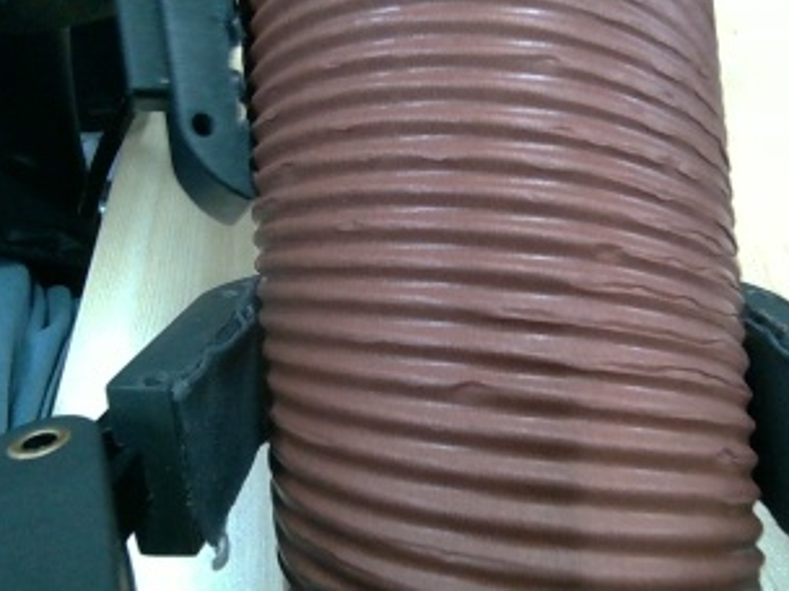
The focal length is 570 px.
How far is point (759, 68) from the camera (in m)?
0.350
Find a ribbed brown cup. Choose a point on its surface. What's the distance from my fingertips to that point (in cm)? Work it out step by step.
Where the fingertips would meet: pixel (479, 312), depth ~ 11.2 cm
Ribbed brown cup: pixel (497, 281), depth ~ 5.8 cm
Ahead = object depth - fingertip depth = 5.8 - 11.2 = -5.4 cm
Right of the fingertips ~ -0.2 cm
Down from the fingertips ~ -0.6 cm
Straight-line distance = sqrt(ahead**2 + right**2 + down**2) = sqrt((-5.4)**2 + (-0.2)**2 + (-0.6)**2) = 5.4 cm
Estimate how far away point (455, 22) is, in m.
0.061
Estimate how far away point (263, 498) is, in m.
0.196
